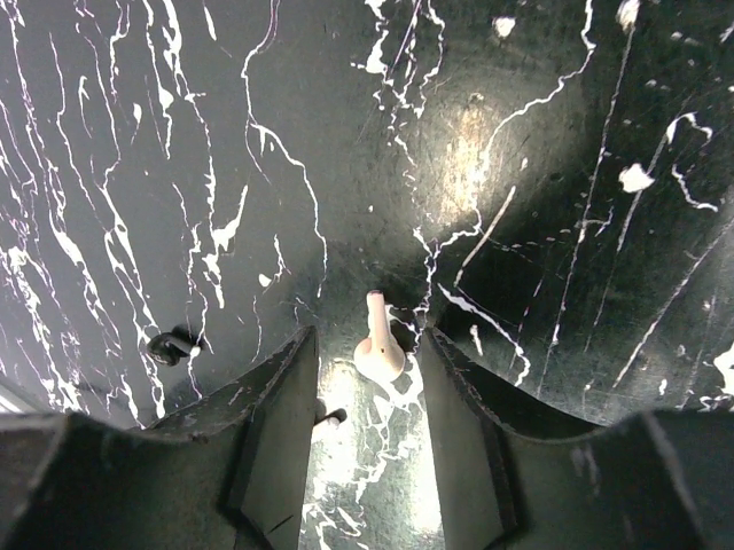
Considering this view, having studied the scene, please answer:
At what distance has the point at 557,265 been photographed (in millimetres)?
123

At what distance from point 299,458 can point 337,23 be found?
0.123m

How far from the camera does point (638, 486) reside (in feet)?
0.112

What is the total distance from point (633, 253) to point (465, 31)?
71 millimetres

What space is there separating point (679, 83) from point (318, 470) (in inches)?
8.00

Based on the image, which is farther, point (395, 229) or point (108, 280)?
point (108, 280)

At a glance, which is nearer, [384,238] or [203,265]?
[384,238]

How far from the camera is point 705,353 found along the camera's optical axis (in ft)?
0.368

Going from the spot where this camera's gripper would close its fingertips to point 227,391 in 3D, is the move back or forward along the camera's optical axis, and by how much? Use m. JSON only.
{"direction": "back", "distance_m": 0.056}

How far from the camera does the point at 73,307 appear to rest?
0.960ft

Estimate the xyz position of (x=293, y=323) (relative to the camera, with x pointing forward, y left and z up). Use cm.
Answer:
(18.8, 3.3, -1.8)

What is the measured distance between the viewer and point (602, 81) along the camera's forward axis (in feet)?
0.337

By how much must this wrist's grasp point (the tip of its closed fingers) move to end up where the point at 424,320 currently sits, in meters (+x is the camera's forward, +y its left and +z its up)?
(0.004, -0.020, 0.006)

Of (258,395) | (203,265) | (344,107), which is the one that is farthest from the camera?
(203,265)

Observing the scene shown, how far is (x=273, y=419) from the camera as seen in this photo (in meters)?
0.086

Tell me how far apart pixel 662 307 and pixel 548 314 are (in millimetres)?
28

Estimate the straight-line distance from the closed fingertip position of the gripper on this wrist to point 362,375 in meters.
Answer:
0.034

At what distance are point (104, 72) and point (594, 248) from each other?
0.675 feet

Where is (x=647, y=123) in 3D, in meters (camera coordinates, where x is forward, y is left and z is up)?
(0.101, -0.063, 0.036)

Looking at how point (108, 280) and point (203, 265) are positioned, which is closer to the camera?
point (203, 265)

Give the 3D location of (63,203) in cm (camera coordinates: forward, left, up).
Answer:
(25.1, 17.4, 4.3)

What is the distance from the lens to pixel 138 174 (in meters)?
0.205

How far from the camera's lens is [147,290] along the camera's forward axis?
23.8 centimetres

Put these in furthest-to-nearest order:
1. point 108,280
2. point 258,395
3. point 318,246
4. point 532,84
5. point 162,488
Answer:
point 108,280, point 318,246, point 532,84, point 258,395, point 162,488

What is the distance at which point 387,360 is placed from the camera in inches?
6.04

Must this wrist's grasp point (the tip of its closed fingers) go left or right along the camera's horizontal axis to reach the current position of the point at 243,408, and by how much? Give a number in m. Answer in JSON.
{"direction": "left", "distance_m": 0.022}
